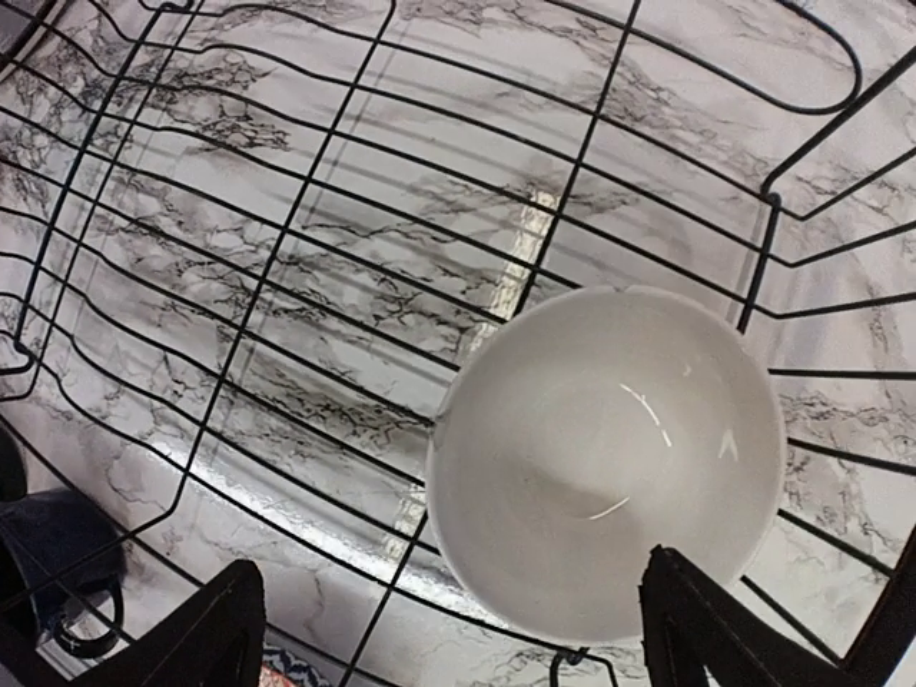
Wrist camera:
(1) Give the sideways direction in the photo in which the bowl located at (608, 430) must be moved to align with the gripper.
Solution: left
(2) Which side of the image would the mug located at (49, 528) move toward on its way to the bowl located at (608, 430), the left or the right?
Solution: right
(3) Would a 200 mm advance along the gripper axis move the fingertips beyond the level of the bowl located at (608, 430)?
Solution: yes
